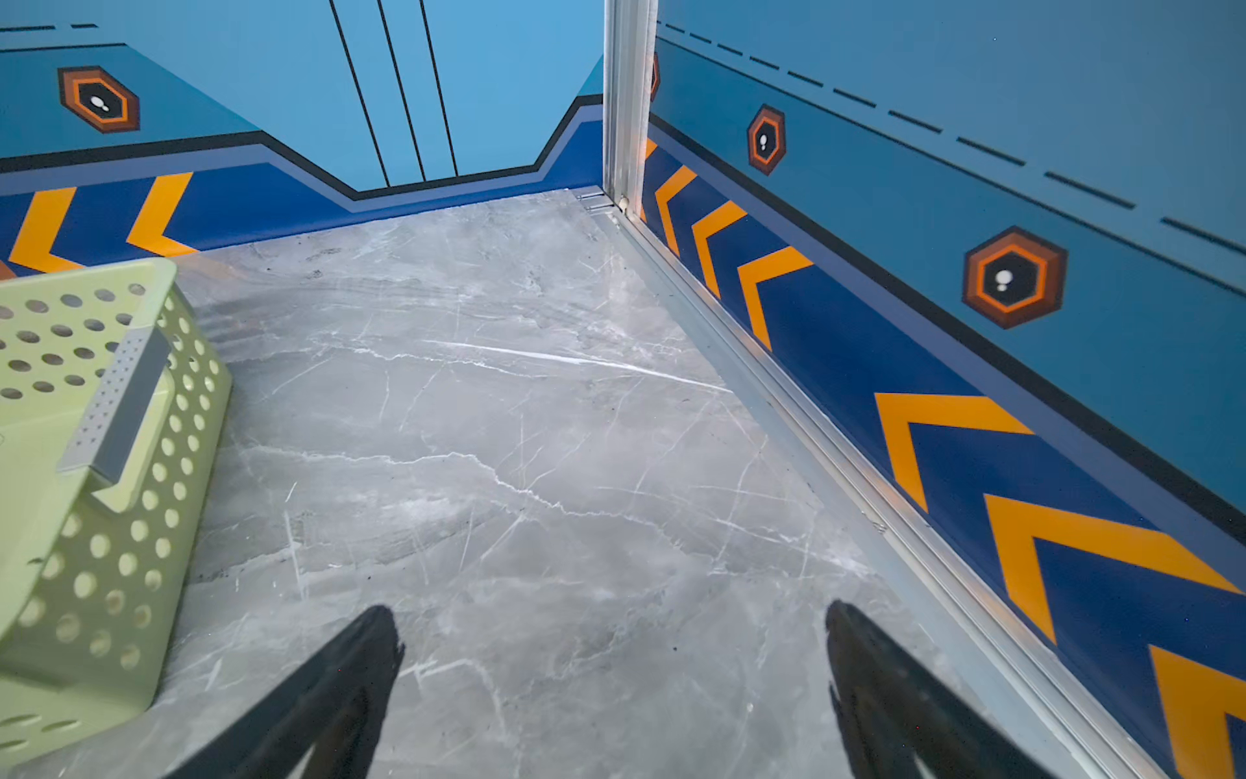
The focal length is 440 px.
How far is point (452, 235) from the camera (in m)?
0.44
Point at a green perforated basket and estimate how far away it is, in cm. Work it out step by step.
Location: (114, 377)
Endpoints: (115, 264), (115, 724)
Apparent size = 724 - 264 = 460 px
Physical size ≈ 21.2 cm
Distance = focal length × physical size / apparent size = 440 × 21.2 / 460 = 20.3 cm
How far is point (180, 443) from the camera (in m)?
0.23
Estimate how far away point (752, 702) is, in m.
0.19
